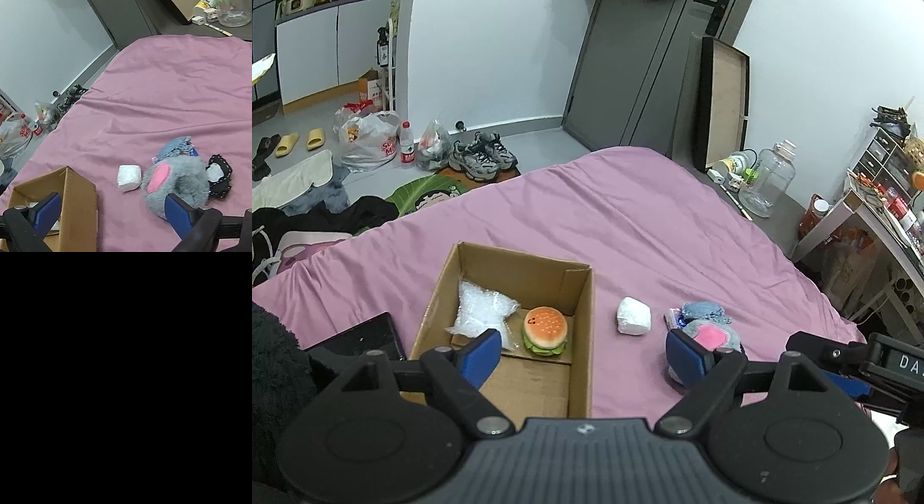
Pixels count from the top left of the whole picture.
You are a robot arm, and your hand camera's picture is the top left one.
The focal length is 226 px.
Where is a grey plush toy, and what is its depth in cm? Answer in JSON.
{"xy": [178, 181], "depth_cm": 27.8}
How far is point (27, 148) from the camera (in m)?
1.531
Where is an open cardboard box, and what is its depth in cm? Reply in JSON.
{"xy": [80, 209], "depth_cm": 34.5}
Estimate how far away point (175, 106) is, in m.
0.458
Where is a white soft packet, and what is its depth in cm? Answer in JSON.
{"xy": [129, 178], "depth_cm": 38.0}
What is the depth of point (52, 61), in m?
1.484
